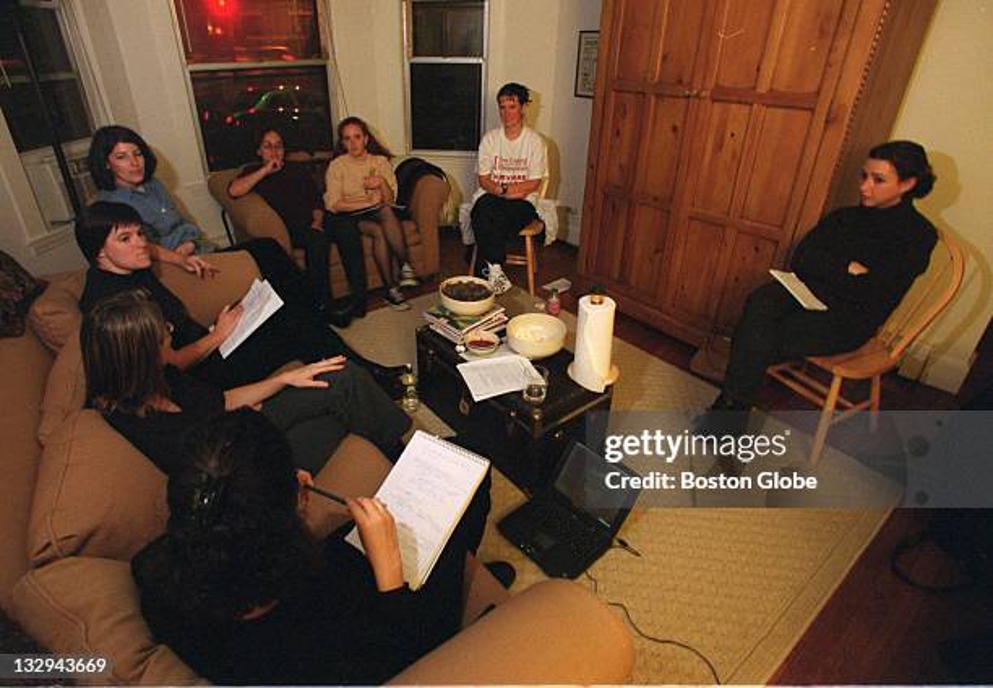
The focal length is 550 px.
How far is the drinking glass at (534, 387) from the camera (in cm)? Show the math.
Endpoints: (545, 368), (530, 404)
True size ≈ 13.3 cm
Size in the image = √((545 - 530)² + (404 - 368)²) = 39 px
Distance from the camera = focal length × true size / size in the image = 550 × 13.3 / 39 = 187.6 cm
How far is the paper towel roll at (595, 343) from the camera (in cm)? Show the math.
Endpoints: (594, 294), (593, 392)
True size ≈ 33.6 cm
Size in the image = √((594 - 593)² + (392 - 294)²) = 98 px
Distance from the camera = focal length × true size / size in the image = 550 × 33.6 / 98 = 188.6 cm
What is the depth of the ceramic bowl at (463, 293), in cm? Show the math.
Endpoints: (438, 296), (495, 296)
True size ≈ 24.2 cm
Size in the image = 495 - 438 = 57 px
Distance from the camera = focal length × true size / size in the image = 550 × 24.2 / 57 = 233.5 cm
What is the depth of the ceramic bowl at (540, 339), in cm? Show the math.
Endpoints: (506, 336), (566, 336)
True size ≈ 23.1 cm
Size in the image = 566 - 506 = 60 px
Distance from the camera = focal length × true size / size in the image = 550 × 23.1 / 60 = 211.8 cm
